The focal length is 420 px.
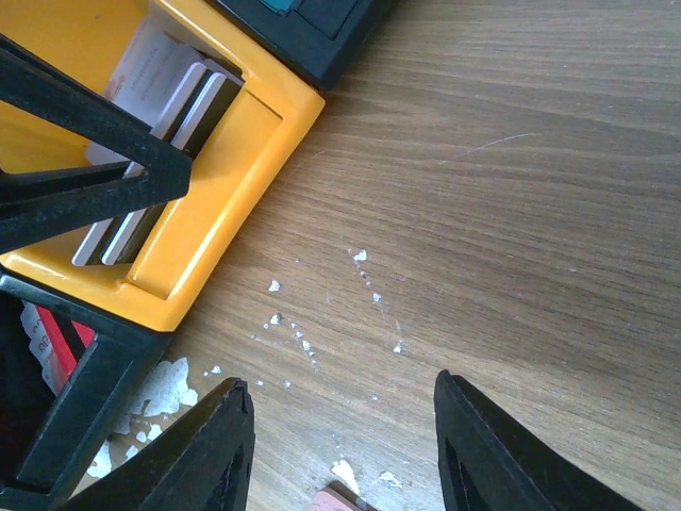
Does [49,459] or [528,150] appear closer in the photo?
[528,150]

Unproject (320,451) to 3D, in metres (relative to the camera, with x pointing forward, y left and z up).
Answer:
(0.170, 0.009, -0.080)

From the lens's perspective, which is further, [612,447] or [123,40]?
[123,40]

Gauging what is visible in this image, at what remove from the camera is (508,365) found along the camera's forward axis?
140 millimetres

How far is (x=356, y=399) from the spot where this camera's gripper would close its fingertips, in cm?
7.4

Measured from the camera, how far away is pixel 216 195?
6.57 inches

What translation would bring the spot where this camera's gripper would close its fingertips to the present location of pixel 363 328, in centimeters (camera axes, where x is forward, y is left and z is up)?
(7.2, -0.8, 0.4)

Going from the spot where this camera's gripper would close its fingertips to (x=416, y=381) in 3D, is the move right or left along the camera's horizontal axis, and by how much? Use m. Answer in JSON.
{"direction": "right", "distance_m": 0.027}

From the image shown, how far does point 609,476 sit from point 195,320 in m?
0.183

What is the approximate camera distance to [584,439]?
0.127 metres

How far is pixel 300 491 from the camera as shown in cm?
17.2

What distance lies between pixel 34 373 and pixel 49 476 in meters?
0.081

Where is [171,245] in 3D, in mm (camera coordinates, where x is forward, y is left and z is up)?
(170, 70, 5)

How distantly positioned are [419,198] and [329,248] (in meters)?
0.044

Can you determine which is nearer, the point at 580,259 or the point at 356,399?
the point at 580,259

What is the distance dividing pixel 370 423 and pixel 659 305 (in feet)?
0.343

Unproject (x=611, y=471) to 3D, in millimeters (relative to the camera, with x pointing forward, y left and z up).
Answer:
(123, -80, -64)

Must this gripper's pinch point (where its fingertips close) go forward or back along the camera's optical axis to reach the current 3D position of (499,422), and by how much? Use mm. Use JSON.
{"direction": "back", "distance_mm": 26}

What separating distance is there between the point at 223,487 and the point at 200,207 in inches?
4.46

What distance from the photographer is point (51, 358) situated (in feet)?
0.819

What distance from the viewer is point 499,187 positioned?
149 millimetres

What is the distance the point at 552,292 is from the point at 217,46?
14.2 centimetres

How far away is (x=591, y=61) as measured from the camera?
0.140 m

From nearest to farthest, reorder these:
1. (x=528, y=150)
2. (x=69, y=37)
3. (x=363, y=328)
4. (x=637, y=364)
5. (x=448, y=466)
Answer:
(x=448, y=466) < (x=637, y=364) < (x=528, y=150) < (x=363, y=328) < (x=69, y=37)

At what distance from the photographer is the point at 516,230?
14.5 cm

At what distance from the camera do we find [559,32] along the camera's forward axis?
0.146 metres

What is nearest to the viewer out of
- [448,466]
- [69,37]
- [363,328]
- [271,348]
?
[448,466]
